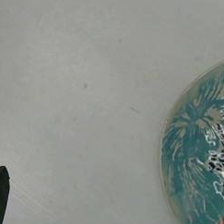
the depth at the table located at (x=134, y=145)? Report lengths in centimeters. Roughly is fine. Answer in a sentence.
In camera coordinates, the table located at (x=134, y=145) has a depth of 38 cm.
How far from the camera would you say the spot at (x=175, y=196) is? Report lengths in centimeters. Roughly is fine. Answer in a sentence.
Along the camera's viewing axis, the spot at (x=175, y=196) is 34 cm out.
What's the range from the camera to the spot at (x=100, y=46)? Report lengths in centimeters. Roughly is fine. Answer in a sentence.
Measured from the camera, the spot at (x=100, y=46) is 41 cm away.
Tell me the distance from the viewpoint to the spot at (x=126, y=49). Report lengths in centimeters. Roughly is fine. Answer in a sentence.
Relative to the camera, the spot at (x=126, y=49) sits at a depth of 40 cm.
